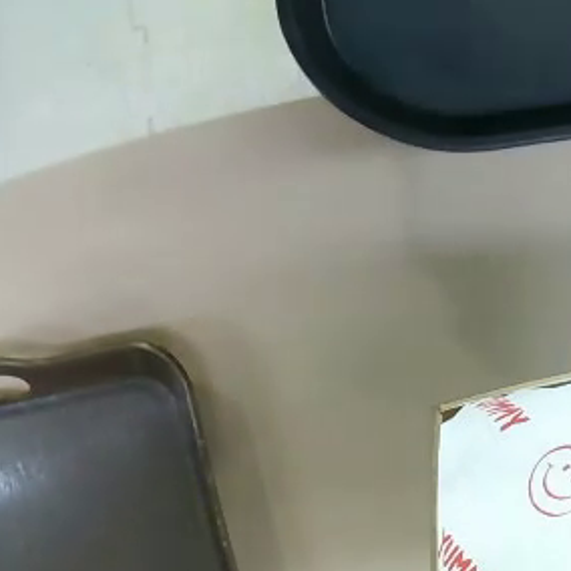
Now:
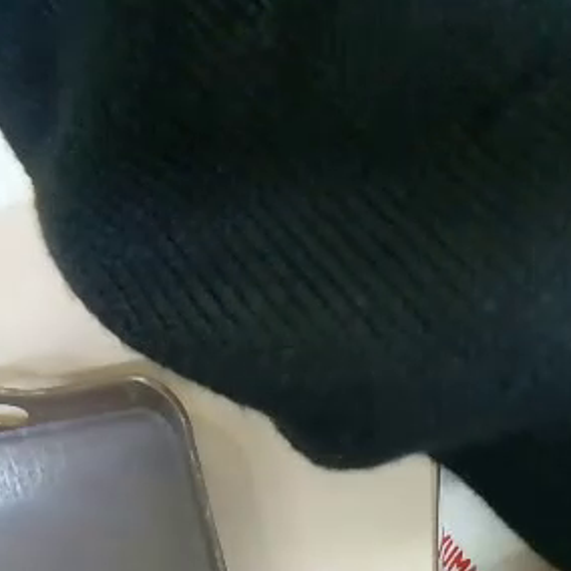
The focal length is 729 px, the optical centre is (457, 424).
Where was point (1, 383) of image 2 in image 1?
[3, 352]
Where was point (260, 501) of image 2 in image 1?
[264, 471]
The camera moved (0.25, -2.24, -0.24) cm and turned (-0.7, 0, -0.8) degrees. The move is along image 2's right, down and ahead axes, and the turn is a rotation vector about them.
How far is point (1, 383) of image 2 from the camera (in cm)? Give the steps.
In image 1: (3, 352)
Lens distortion: too large to triangulate
Depth by eye ≈ 35.3 cm
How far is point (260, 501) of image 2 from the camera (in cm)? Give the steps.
In image 1: (264, 471)
Lens distortion: small
With the camera's turn undone = (264, 471) rotated by (0.7, 0, 0.8) degrees = (264, 459)
Disparity in y = 459 − 501 = -42 px
Pixels from centre = 459 − 424 = 35 px
Depth = (focal length × move down − pixels from centre × move ahead) / disparity = (729 × (-2.24) − 35 × (-0.24)) / (-42) = (-1632.96 − (-8.4)) / (-42) = -1624.56 / (-42) = 38.7 cm
